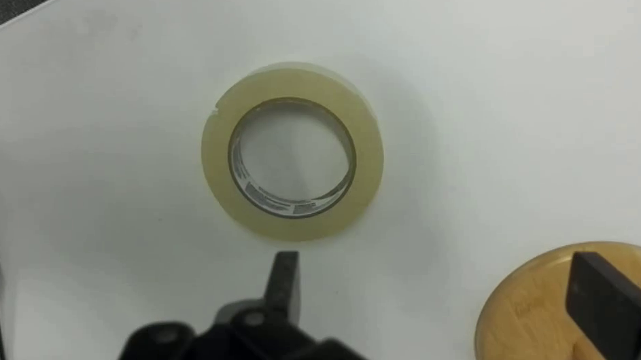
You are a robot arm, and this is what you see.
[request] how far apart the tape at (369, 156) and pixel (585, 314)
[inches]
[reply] 7.3 inches.
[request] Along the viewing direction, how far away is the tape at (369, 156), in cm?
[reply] 31.6 centimeters.
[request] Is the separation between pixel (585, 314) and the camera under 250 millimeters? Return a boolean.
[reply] True
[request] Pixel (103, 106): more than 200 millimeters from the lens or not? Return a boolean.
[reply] True
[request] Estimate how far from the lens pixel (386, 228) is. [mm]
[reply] 358 millimeters.
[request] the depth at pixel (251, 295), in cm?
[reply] 38.8 centimeters.
